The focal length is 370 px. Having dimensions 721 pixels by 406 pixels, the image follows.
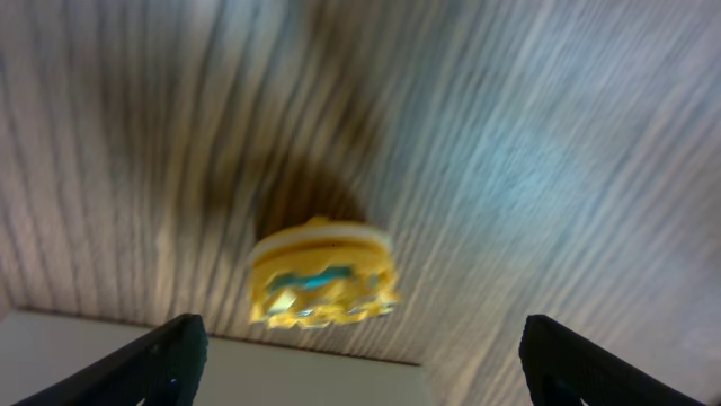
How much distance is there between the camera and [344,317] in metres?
0.14

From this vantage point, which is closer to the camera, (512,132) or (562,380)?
(562,380)

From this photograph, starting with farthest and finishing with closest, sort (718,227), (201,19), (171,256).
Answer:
(718,227), (171,256), (201,19)

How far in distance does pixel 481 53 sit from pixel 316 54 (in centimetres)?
5.3

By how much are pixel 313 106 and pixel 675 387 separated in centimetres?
29.6

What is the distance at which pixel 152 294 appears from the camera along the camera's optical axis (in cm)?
15.5

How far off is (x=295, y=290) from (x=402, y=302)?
0.08 m

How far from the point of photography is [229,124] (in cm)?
12.1

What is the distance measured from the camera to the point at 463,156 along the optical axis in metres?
0.14

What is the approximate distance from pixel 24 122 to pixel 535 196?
7.18 inches

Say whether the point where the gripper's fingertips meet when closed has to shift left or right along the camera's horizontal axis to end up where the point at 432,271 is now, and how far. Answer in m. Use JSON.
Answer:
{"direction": "right", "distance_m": 0.034}

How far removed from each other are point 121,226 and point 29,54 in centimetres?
6.1

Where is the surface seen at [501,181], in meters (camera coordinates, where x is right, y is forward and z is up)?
(0.057, 0.143, 0.008)

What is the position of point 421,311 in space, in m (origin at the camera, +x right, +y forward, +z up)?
(0.031, 0.177, -0.053)

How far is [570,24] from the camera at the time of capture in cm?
11.5

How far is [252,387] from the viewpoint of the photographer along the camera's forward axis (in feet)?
0.51

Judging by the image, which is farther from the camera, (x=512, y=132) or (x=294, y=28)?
(x=512, y=132)

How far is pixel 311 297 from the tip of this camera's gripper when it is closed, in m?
0.02

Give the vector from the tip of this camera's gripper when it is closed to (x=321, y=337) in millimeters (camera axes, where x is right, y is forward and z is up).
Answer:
(-17, 84, -32)

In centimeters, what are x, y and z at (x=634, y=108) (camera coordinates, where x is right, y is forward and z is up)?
(10.2, 13.3, 3.4)

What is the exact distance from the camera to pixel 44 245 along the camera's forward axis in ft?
0.45

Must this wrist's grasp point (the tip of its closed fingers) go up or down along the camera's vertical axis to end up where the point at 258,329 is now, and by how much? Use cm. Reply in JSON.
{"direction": "down", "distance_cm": 2.6}

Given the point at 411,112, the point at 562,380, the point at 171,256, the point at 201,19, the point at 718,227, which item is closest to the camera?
the point at 562,380

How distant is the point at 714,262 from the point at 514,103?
0.15 metres

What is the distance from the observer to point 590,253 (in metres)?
0.17

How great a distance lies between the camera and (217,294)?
15.9cm

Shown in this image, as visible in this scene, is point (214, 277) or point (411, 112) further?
point (214, 277)
